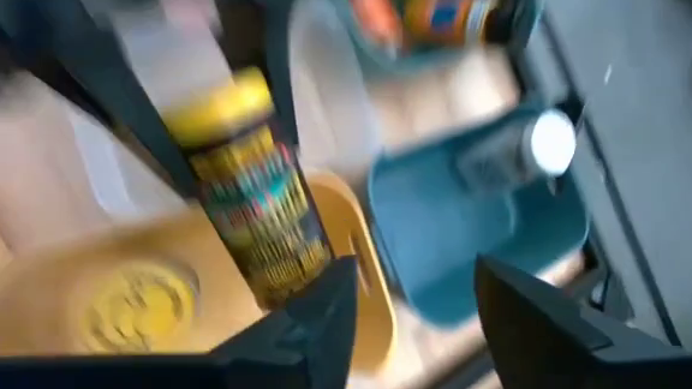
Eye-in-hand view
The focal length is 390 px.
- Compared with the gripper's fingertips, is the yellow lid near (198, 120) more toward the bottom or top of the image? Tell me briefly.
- The yellow lid near (198, 120) is closer to the top edge than the gripper's fingertips.
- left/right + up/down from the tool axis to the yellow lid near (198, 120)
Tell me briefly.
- It needs 81 mm to the left and 33 mm up.
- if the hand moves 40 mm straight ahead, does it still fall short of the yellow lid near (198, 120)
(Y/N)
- Y
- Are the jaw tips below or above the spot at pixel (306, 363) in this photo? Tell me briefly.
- In the photo, the jaw tips are above the spot at pixel (306, 363).
